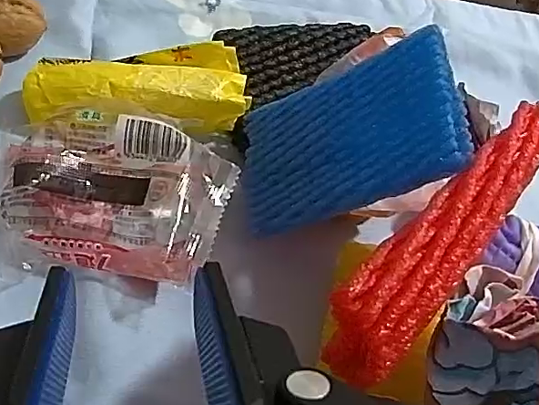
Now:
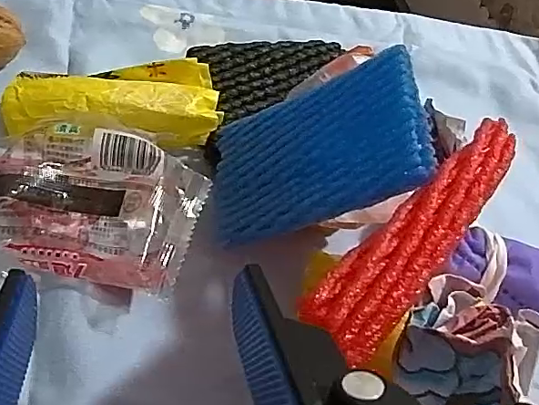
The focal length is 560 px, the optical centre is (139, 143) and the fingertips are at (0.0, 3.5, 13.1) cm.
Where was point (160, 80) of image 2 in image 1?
[185, 65]
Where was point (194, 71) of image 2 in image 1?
[220, 55]
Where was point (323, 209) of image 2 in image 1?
[356, 196]
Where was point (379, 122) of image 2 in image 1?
[413, 106]
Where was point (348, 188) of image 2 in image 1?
[381, 174]
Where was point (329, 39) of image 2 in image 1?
[358, 22]
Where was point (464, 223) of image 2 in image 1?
[502, 212]
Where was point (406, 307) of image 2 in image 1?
[442, 300]
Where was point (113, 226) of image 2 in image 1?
[137, 216]
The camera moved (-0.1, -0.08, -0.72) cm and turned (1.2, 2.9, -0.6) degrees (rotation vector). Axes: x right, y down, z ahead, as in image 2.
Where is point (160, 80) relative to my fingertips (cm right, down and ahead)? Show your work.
Match in image 1: (185, 65)
Lens distortion: small
With the camera's turn undone = (185, 65) rotated by (-1.2, -2.9, 0.6) degrees = (157, 77)
Disparity in x = 157 - 160 = -3 px, too small to triangulate
Depth by eye ≈ 24.6 cm
Right of the camera = (x - centre x) × depth / focal length = (160 - 139) × 24.6 / 560 = 0.9 cm
Down from the camera = (y - centre y) × depth / focal length = (80 - 143) × 24.6 / 560 = -2.8 cm
From the fingertips = (right, down, depth) - fingertips = (0.9, -2.8, 24.6) - (0.0, 3.5, 13.1) = (0.9, -6.3, 11.5) cm
Between the fingers? no
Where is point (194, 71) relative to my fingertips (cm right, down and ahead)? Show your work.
Match in image 1: (220, 55)
Lens distortion: small
With the camera's turn undone = (220, 55) rotated by (-1.2, -2.9, 0.6) degrees = (192, 68)
Disparity in y = 68 - 71 = -3 px, too small to triangulate
Depth by eye ≈ 24.4 cm
Right of the camera = (x - centre x) × depth / focal length = (194 - 139) × 24.4 / 560 = 2.4 cm
Down from the camera = (y - centre y) × depth / focal length = (71 - 143) × 24.4 / 560 = -3.1 cm
From the fingertips = (right, down, depth) - fingertips = (2.4, -3.1, 24.4) - (0.0, 3.5, 13.1) = (2.4, -6.6, 11.3) cm
Between the fingers? no
